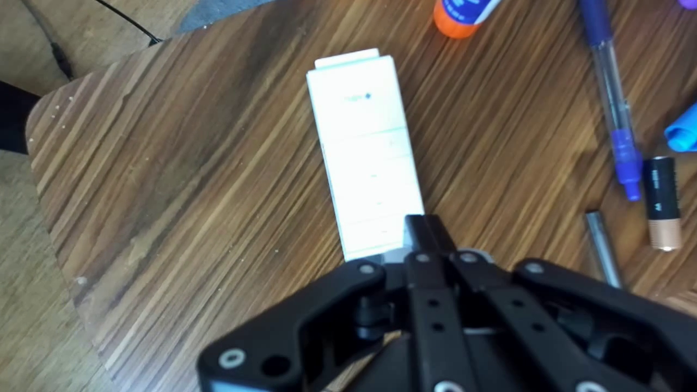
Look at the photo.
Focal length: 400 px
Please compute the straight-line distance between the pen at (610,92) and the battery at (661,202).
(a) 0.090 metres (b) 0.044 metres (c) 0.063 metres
c
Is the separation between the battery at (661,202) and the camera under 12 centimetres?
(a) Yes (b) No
b
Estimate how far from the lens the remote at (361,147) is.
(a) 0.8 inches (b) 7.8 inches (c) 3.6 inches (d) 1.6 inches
b
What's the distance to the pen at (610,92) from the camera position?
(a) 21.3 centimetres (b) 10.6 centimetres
a
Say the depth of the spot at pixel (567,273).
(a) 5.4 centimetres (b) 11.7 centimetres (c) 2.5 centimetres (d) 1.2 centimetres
b
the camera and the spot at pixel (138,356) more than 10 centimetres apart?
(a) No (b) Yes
b
